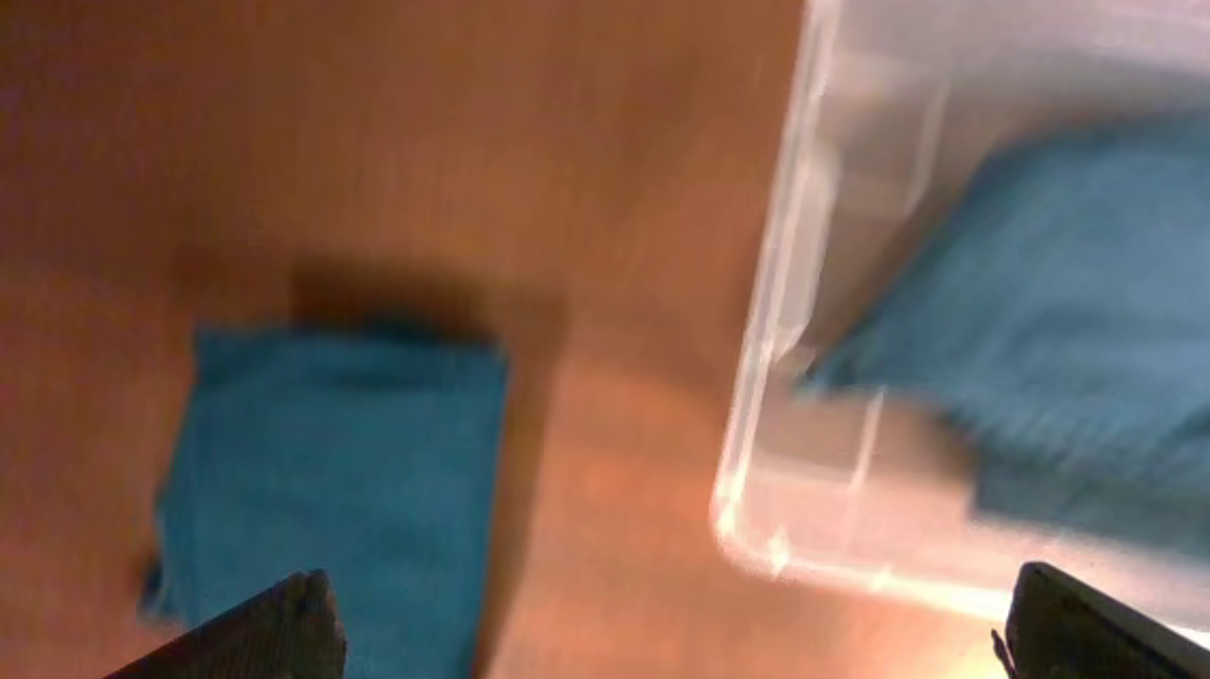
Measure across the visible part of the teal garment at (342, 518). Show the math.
Real span ~ 19.2 cm
Edges: (162, 493), (486, 539)
Apparent span = sqrt((486 - 162)**2 + (539 - 493)**2) = 327 px
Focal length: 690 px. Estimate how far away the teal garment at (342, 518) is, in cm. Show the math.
Distance = focal length * real span / apparent span = 690 * 19.2 / 327 = 40.5 cm
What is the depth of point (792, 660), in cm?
43.0
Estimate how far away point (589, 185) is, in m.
0.421
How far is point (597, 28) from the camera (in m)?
0.416
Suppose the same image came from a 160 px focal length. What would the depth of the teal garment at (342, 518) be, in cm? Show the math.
Distance = focal length * real span / apparent span = 160 * 19.2 / 327 = 9.4 cm
